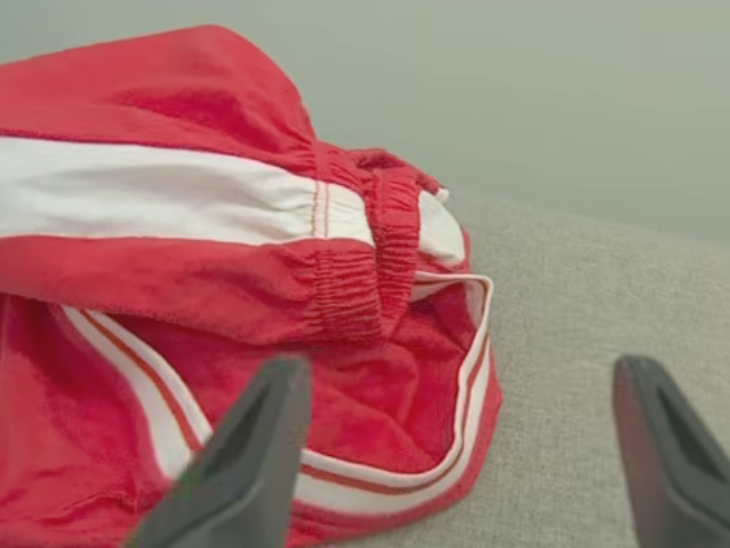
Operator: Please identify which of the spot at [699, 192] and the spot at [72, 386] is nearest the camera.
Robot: the spot at [72, 386]
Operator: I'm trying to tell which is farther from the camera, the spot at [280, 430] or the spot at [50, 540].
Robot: the spot at [50, 540]
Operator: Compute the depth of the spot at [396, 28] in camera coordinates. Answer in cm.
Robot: around 73.8 centimeters
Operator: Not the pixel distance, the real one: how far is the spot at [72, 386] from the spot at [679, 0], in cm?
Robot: around 63.0 centimeters
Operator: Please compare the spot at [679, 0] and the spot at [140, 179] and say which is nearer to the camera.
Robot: the spot at [140, 179]
